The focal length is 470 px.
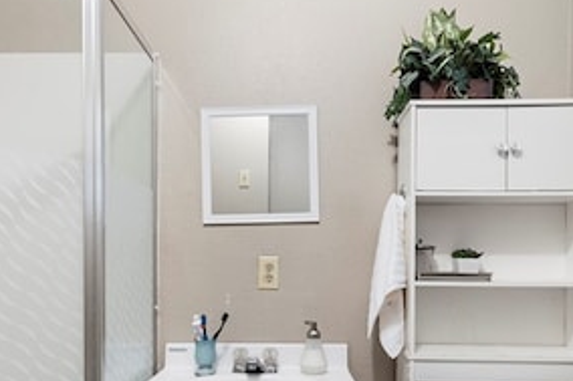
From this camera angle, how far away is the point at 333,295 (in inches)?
68.8

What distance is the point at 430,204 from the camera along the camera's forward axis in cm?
177

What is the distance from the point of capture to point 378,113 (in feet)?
6.09

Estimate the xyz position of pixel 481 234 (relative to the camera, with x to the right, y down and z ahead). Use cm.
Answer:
(72, 18, 173)

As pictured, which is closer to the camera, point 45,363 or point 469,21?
point 45,363

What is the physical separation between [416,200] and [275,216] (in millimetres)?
520

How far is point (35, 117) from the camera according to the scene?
4.53ft

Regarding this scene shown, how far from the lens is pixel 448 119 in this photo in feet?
5.21

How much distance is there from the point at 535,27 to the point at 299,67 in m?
0.89

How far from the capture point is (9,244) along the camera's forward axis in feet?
4.05

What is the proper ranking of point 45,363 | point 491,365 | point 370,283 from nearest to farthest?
point 45,363
point 491,365
point 370,283

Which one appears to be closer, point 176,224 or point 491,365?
point 491,365

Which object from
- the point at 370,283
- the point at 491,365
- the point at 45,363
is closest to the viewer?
the point at 45,363

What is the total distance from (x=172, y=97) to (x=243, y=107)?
0.27 m

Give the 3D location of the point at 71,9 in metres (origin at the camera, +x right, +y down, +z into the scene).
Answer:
(-0.61, -0.49, 1.44)

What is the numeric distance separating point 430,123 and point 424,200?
28 centimetres

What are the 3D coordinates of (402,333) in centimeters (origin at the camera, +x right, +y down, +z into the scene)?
(39, 49, 152)

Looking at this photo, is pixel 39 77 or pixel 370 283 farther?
pixel 370 283

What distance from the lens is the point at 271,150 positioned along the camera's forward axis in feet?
6.03

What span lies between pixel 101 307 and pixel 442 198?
1150 mm

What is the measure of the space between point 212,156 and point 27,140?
664 mm

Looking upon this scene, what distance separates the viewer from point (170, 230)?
1801mm

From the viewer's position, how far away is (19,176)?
129 cm
